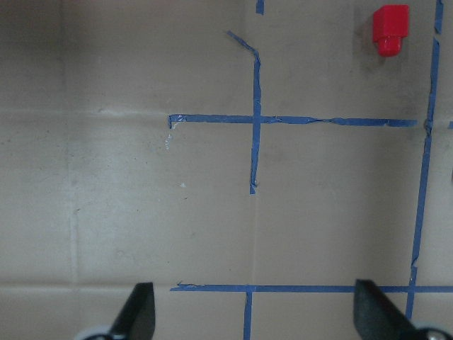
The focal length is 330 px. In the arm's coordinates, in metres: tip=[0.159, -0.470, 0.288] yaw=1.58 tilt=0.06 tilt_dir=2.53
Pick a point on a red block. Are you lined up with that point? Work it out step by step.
Red block: at (391, 19)
Spot straight below the gripper: (230, 198)
Error right in the picture ~ 0.199 m
Error up in the picture ~ 0.220 m
Picture right, in the arm's axes = (cos(yaw), sin(yaw)) = (cos(1.58), sin(1.58)) = (-0.009, 1.000)
Picture up, in the arm's axes = (-sin(yaw), cos(yaw)) = (-1.000, -0.009)
Move = error right * picture right + error up * picture up = 0.199 * (-0.009, 1.000) + 0.220 * (-1.000, -0.009) = (-0.222, 0.197) m
New position = tip + move = (0.159, -0.470) + (-0.222, 0.197) = (-0.063, -0.273) m
Length of the move = sqrt((-0.222)**2 + 0.197**2) = 0.297 m
Lined up (within 0.02 m)? 0.297 >= 0.02, so no
